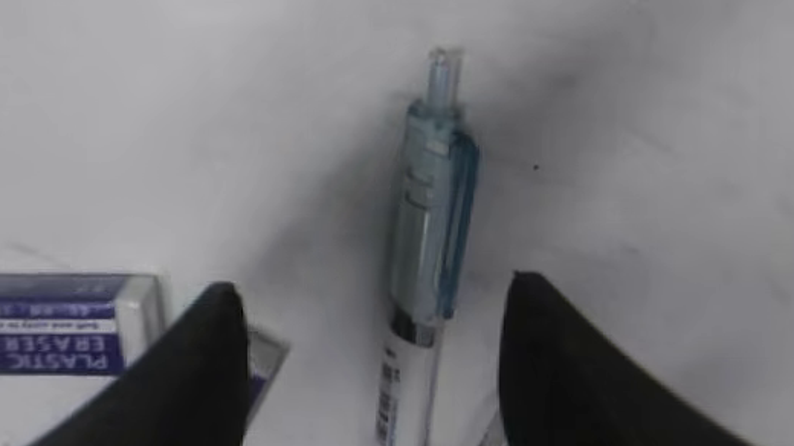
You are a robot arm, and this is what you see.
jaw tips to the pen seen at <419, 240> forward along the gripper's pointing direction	3.2 cm
